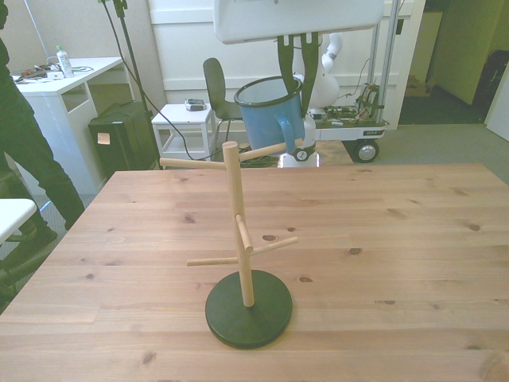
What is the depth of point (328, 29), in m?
0.370
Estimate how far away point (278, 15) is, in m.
0.369
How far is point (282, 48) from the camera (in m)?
0.387
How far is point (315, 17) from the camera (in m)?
0.366
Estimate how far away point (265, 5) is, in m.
0.368
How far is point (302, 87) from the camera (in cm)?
39.9
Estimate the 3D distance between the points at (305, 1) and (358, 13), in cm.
6.3
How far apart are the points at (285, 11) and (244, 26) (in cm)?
5.1
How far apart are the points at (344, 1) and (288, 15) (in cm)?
6.5
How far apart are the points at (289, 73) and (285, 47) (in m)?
0.031
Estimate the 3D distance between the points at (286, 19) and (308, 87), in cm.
8.2
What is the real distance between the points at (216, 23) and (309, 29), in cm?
11.2
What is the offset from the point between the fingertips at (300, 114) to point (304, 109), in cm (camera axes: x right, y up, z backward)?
0.3, 0.4, 1.4
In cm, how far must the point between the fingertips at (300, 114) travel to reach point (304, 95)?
2.8
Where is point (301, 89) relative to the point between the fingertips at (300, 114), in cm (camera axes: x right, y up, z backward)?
-0.1, 2.7, 2.1
